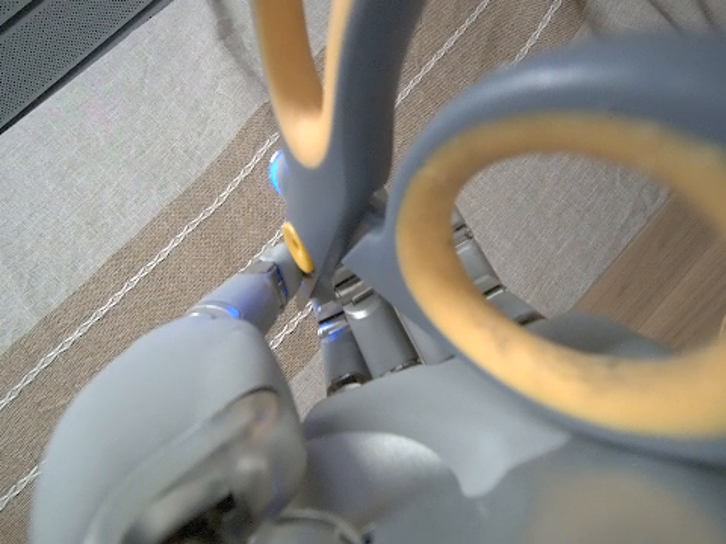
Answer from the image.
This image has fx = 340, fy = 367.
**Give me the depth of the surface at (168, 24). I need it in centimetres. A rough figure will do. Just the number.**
60

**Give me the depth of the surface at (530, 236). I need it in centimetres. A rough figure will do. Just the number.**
53

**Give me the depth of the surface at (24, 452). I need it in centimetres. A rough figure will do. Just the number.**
45

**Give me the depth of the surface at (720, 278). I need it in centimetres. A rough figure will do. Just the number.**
30

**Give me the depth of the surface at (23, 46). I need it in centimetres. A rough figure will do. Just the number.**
105

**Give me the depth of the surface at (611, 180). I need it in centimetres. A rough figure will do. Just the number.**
55

